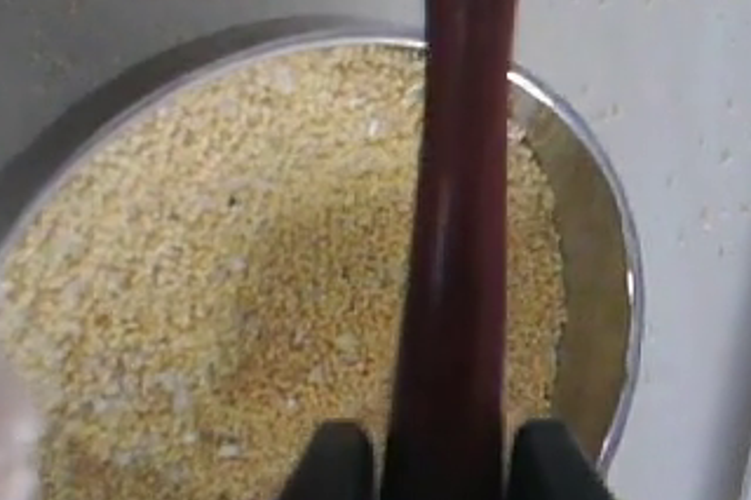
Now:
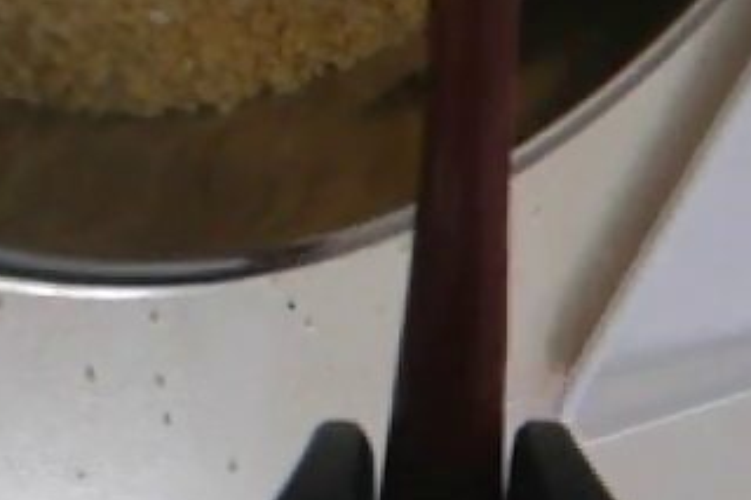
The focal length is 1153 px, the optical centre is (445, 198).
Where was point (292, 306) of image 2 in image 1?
out of view
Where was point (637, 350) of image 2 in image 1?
out of view
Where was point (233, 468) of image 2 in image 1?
out of view
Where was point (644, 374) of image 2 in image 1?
out of view
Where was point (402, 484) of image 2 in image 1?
on the gripper
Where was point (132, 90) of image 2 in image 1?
out of view
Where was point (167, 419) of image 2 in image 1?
out of view
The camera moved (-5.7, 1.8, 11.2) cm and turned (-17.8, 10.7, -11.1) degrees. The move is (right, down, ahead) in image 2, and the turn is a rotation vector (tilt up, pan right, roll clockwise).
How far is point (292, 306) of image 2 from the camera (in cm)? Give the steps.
In image 1: out of view, so can't triangulate
Estimated depth ~ 23.4 cm
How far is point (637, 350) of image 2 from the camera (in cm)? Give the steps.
In image 1: out of view, so can't triangulate
Estimated depth ~ 34.9 cm
